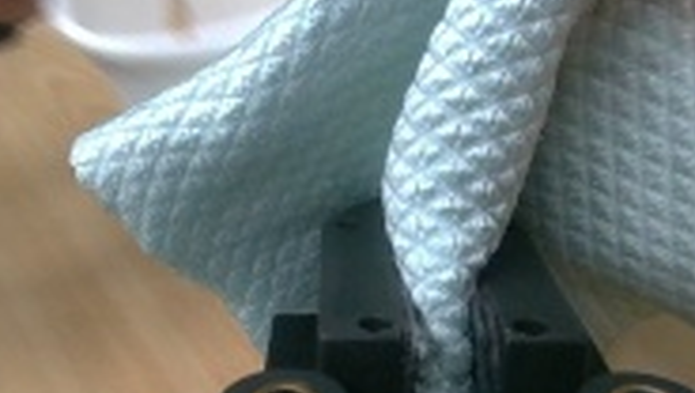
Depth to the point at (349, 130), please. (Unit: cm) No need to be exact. Roughly 10 centimeters
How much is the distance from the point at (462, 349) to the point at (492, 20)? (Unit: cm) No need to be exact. Roughly 3 centimeters
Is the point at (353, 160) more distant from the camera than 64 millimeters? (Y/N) Y
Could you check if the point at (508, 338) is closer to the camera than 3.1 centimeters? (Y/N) N
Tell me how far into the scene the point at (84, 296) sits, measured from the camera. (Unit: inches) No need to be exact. Roughly 12 inches
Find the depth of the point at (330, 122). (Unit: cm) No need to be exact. Roughly 9 centimeters
